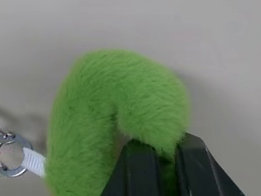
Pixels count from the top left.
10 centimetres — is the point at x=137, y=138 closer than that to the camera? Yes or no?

Yes.

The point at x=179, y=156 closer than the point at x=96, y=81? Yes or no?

Yes.

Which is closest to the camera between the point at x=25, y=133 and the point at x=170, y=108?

Of the two, the point at x=25, y=133 and the point at x=170, y=108, the one nearest the camera is the point at x=170, y=108.

